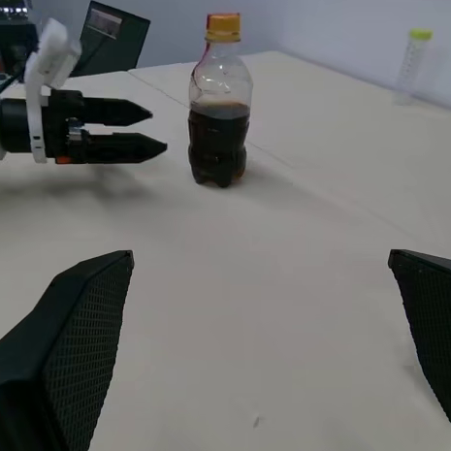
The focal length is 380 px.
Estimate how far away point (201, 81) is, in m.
0.348
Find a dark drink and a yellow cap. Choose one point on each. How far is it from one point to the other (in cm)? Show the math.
Dark drink: at (218, 124), depth: about 35.5 cm
Yellow cap: at (222, 27), depth: about 32.6 cm
Difference across the image: about 7.6 cm
Depth difference = 35.5 - 32.6 = 2.9 cm
Distance = sqrt(difference across the image^2 + depth difference^2) = sqrt(7.6^2 + 2.9^2) = 8.1 cm
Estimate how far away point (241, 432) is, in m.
0.200
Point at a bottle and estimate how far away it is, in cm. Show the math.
Pixel: (220, 85)
Edge pixels: (212, 181), (227, 13)
Apparent size = sqrt((227 - 212)^2 + (181 - 13)^2) = 169 px
True size: about 15.0 cm
Depth = focal length * true size / apparent size = 380 * 15.0 / 169 = 33.7 cm
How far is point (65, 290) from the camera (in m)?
0.073
